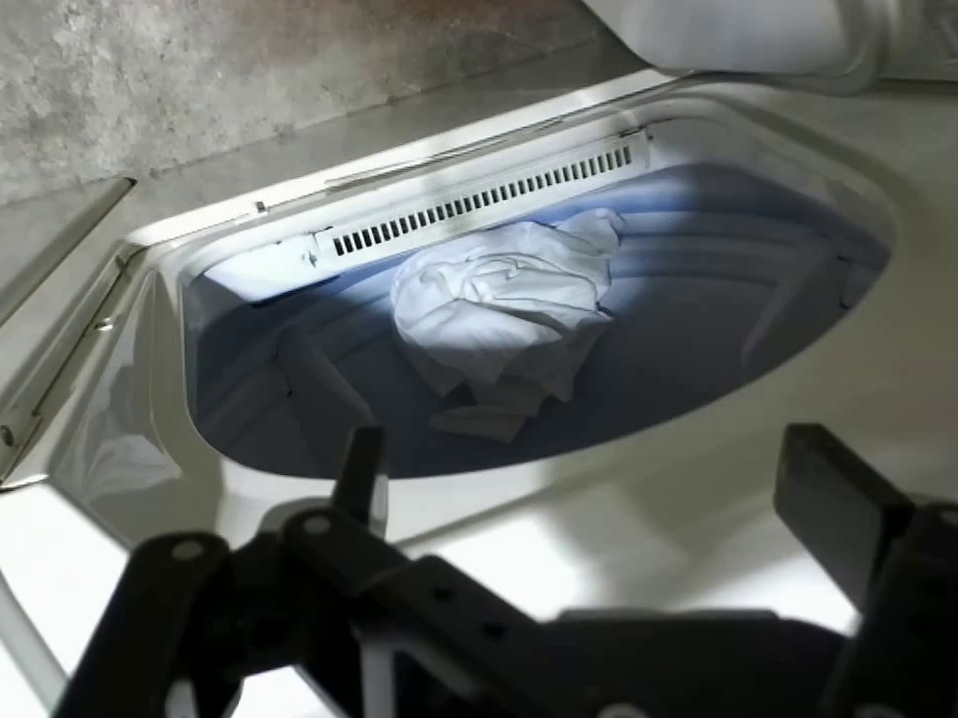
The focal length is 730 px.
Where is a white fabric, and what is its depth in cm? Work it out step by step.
Location: (504, 303)
Endpoints: (409, 359), (602, 309)
Span in the image = √((602 - 409)² + (359 - 309)²) = 199 px
True span ≈ 22.6 cm
Depth = focal length × true span / span in the image = 730 × 22.6 / 199 = 82.9 cm
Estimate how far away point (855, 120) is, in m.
0.564
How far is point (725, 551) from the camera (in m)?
0.303
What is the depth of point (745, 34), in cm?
58.1
